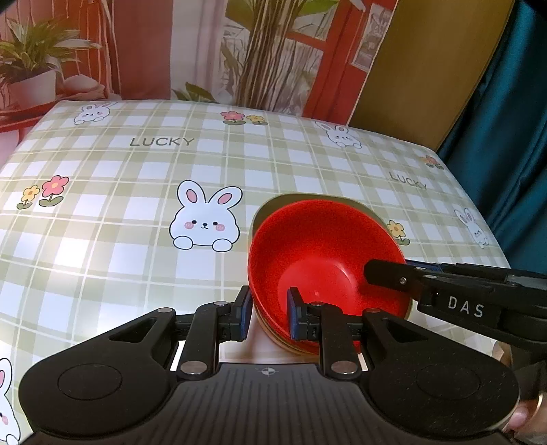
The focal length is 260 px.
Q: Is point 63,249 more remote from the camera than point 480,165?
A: nope
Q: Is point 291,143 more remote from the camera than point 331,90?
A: nope
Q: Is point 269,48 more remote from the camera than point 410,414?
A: yep
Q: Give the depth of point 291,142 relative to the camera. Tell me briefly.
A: 37.1 centimetres from the camera.
